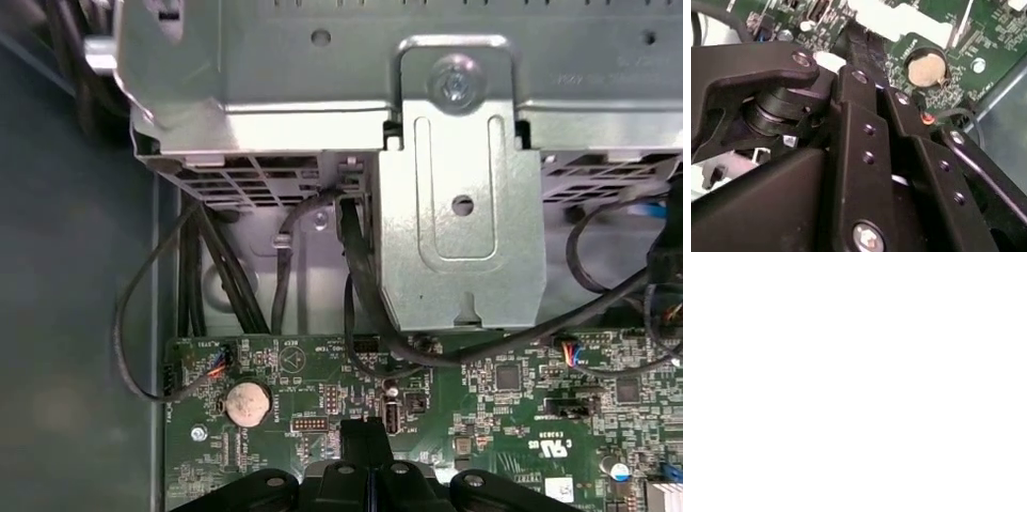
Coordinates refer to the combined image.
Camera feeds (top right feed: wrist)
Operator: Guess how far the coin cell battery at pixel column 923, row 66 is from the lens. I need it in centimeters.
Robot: ~20 centimeters.
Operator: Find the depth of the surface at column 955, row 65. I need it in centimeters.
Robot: ~21 centimeters.
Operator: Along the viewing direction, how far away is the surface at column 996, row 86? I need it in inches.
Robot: ~8 inches.
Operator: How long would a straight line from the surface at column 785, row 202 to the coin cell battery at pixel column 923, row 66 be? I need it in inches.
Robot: ~6 inches.
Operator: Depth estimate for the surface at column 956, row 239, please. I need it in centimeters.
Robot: ~8 centimeters.
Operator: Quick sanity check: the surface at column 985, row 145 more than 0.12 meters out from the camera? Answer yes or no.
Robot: Yes.
